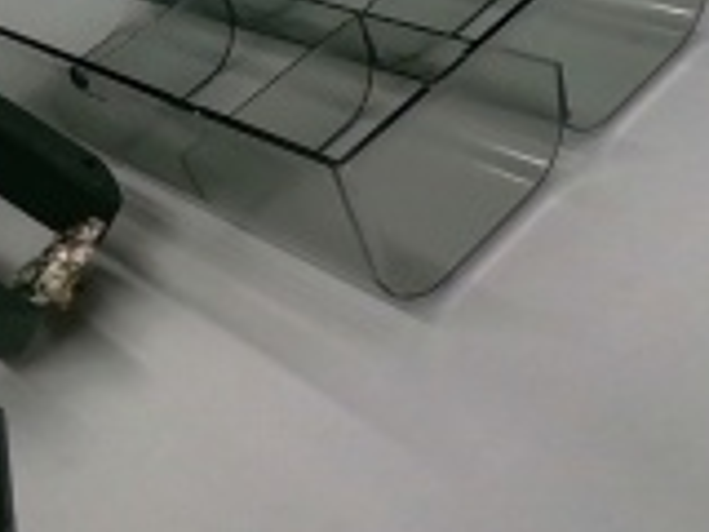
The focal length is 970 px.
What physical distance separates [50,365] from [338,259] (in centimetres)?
7.5

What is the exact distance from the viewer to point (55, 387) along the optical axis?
0.725 ft

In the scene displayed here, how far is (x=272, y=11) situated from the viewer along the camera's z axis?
0.274 meters

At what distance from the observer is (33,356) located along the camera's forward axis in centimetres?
23.2

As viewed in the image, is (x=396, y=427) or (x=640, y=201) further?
(x=640, y=201)

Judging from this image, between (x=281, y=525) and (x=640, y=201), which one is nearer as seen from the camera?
(x=281, y=525)

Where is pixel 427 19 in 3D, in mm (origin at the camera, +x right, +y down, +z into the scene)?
(20, -65, 267)

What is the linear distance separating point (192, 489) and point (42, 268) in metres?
0.069

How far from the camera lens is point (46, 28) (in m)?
0.315

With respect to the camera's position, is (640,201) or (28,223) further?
(28,223)

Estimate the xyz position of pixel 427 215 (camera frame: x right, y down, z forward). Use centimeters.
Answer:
(1.4, -1.0, 19.3)

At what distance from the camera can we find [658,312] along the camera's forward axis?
0.614 feet

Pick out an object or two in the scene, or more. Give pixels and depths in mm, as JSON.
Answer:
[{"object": "badge", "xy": [64, 259], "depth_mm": 225}]

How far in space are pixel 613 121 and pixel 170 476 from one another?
0.427 ft

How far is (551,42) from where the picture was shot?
202mm

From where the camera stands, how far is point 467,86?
18.7 centimetres

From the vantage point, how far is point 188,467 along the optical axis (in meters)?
0.193

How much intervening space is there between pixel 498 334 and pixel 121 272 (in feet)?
0.332
